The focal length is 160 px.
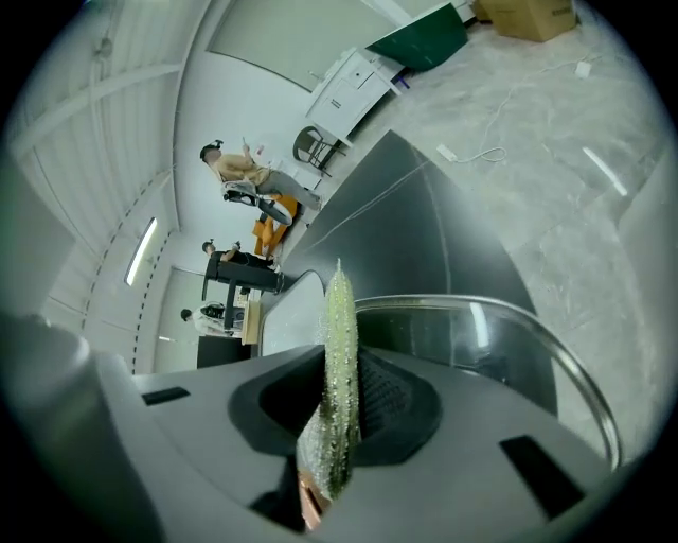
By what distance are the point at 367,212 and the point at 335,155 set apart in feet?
9.246

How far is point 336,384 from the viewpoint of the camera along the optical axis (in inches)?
2.96

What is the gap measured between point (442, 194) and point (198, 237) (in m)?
5.519

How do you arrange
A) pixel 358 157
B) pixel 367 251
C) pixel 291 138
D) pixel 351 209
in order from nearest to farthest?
pixel 367 251
pixel 351 209
pixel 358 157
pixel 291 138

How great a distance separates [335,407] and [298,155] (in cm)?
290.9

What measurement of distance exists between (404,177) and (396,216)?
0.045m

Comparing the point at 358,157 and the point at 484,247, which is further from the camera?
the point at 358,157

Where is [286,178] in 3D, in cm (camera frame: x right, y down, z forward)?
(-59.8, -101.2, 162.5)

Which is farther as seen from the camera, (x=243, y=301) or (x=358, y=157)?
(x=243, y=301)

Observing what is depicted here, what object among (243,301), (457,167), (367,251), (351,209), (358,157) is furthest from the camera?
(243,301)

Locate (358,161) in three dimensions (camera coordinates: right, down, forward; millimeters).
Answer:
(236, -1281, 1709)

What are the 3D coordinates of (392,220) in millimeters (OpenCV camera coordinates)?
(52, -46, 147)

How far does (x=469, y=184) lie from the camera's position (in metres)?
0.694

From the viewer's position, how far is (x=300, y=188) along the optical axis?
1792 millimetres

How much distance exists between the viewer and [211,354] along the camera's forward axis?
2.766ft

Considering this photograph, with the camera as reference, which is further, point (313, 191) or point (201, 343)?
point (313, 191)

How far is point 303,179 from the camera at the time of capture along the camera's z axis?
100.11 inches

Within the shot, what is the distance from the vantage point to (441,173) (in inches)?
4.31

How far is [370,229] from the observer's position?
0.561ft

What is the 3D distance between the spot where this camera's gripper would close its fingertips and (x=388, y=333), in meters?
0.048

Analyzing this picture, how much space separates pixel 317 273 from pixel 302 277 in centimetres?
6.3

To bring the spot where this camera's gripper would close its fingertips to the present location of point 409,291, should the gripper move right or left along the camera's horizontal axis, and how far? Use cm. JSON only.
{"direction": "right", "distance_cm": 6.2}

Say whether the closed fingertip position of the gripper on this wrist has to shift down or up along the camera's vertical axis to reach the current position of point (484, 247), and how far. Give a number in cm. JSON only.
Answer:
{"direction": "up", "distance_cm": 6.6}

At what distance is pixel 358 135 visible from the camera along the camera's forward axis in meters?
1.867

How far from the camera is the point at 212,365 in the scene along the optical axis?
2.666ft

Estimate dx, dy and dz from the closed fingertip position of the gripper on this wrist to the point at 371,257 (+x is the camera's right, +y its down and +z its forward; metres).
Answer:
(0.040, -0.064, 0.055)

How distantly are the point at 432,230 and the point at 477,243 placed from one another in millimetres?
35
